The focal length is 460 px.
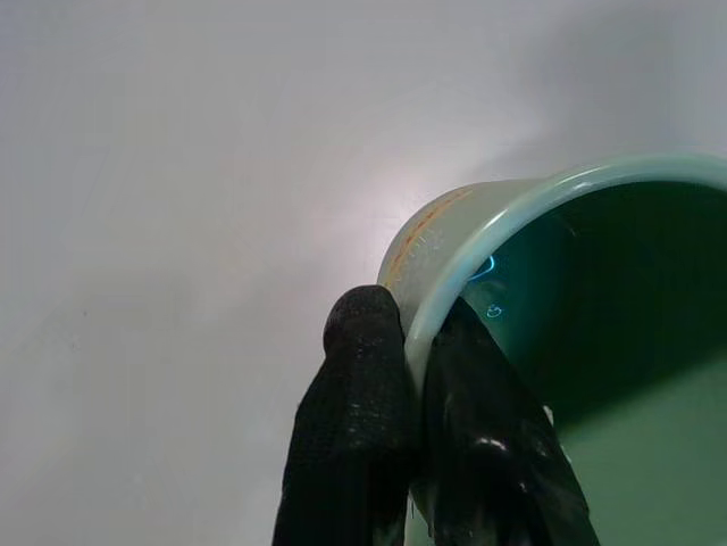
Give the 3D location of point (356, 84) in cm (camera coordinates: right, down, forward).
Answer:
(-0.5, -9.9, 24.4)

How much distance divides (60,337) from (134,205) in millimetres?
83

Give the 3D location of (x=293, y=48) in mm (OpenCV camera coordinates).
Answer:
(-40, -127, 261)

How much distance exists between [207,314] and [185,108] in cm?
12.6

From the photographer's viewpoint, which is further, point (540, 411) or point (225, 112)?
point (225, 112)

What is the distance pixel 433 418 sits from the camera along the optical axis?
6.3 centimetres

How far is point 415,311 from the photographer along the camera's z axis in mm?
73

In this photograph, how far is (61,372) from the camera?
9.73 inches

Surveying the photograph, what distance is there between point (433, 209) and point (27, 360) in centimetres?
24.8

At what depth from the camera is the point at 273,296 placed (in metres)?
0.23

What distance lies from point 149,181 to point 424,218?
19.7 centimetres

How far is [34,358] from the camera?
254 mm

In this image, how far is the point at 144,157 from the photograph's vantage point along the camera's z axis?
0.888ft

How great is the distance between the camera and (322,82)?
0.25 meters

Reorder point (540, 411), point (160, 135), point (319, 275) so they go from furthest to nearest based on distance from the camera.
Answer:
point (160, 135) > point (319, 275) > point (540, 411)

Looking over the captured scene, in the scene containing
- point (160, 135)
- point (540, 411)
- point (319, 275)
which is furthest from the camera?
point (160, 135)

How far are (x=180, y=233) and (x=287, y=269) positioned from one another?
0.223 feet

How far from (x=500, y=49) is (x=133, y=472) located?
10.89 inches

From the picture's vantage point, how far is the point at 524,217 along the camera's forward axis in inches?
2.66

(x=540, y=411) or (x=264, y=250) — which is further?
(x=264, y=250)

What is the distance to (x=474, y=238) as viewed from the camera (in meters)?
0.07

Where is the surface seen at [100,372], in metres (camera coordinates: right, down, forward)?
(-0.138, 0.052, 0.241)

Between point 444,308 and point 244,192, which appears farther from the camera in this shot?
point 244,192
